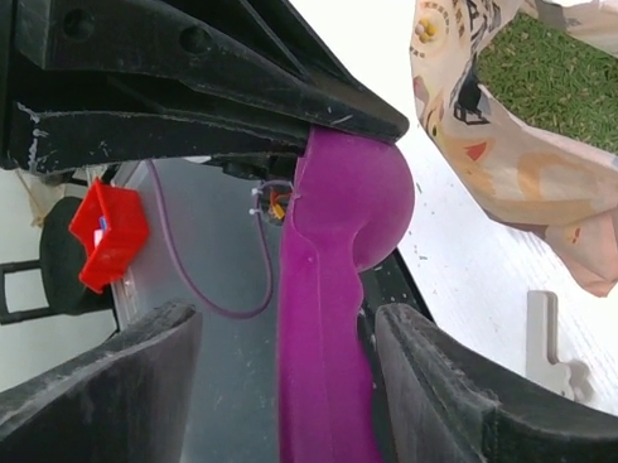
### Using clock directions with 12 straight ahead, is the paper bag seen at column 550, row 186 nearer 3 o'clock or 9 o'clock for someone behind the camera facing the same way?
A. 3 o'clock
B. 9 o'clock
A. 3 o'clock

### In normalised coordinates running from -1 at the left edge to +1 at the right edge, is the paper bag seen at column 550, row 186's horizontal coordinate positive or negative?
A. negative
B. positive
B. positive

